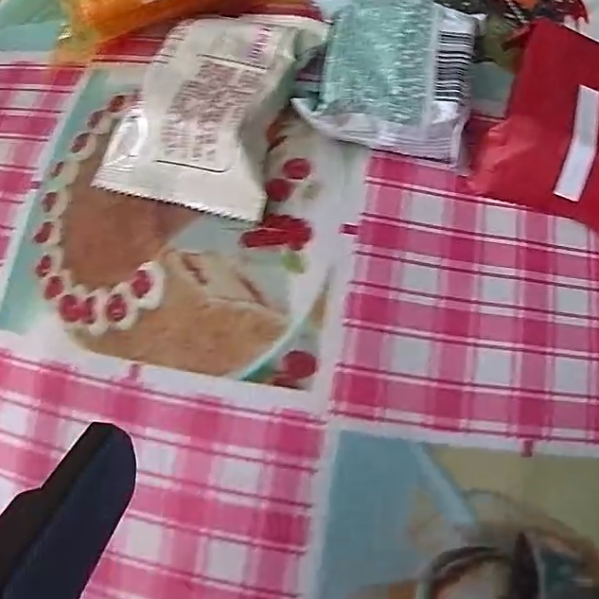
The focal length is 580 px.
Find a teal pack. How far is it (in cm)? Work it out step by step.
Position in the image: (397, 75)
Edge pixels: (323, 54), (470, 85)
Size in pixels = sqrt((470 - 323)^2 + (85 - 54)^2) = 150 px
True size ≈ 5.1 cm
Depth = focal length * true size / size in pixels = 580 * 5.1 / 150 = 19.7 cm
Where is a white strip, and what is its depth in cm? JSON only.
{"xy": [578, 147], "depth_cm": 18.4}
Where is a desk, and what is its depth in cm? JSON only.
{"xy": [468, 278], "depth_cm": 19.0}
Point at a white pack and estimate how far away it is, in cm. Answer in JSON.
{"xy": [203, 113], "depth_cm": 18.5}
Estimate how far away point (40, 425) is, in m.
0.160
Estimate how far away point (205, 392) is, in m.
0.169
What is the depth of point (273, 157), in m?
0.203
